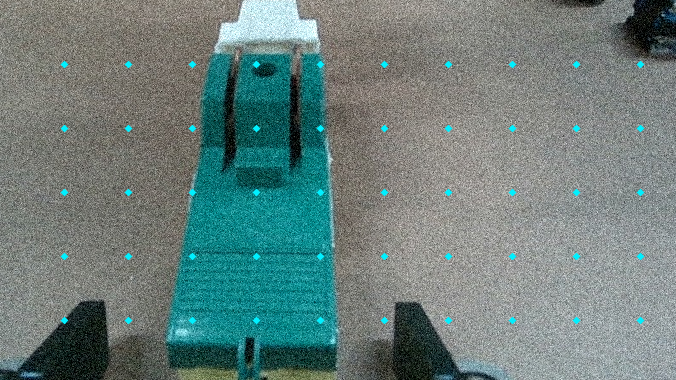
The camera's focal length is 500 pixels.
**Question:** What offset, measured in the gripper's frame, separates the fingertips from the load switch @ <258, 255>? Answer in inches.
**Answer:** right 0.1, up 1.3 and back 0.9

